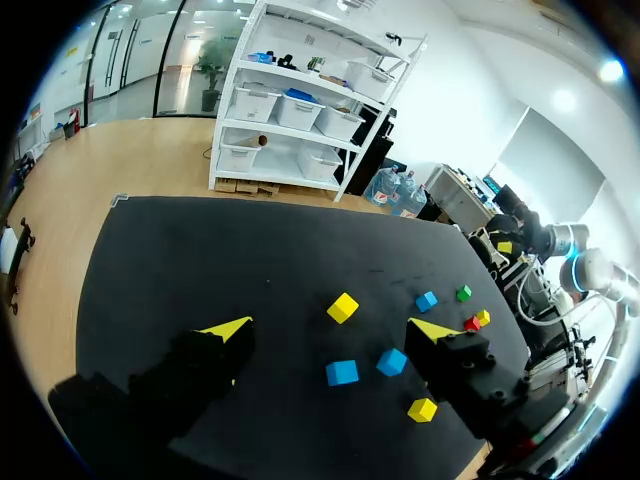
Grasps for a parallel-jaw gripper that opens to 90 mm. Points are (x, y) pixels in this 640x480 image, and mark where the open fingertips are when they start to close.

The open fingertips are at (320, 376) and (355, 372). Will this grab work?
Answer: Yes

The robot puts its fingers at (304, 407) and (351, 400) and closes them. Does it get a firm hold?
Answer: No

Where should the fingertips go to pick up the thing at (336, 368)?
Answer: [[327, 393], [344, 354]]

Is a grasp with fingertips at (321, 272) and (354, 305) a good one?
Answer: No

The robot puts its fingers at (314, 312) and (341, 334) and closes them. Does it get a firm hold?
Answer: No

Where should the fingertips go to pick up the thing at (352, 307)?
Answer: [[327, 299], [351, 322]]

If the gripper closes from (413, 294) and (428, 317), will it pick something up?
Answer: Yes

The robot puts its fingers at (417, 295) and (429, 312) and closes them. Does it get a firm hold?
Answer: Yes

